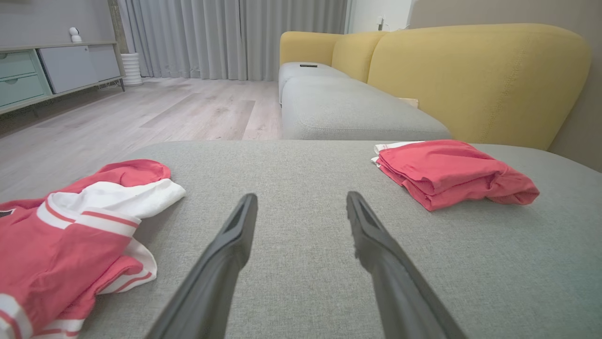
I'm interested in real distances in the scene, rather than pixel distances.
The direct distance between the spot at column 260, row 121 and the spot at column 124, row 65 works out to 2147 mm.
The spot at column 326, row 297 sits 205 mm from the camera.
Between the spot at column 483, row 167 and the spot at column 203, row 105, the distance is 2338 mm.
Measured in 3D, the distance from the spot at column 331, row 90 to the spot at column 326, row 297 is 1044 mm.
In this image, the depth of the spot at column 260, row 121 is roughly 1854 mm.
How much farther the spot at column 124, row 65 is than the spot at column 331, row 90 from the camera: 1560 mm.
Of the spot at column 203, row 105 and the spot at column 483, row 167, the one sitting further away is the spot at column 203, row 105.
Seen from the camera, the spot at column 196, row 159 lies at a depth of 406 mm.
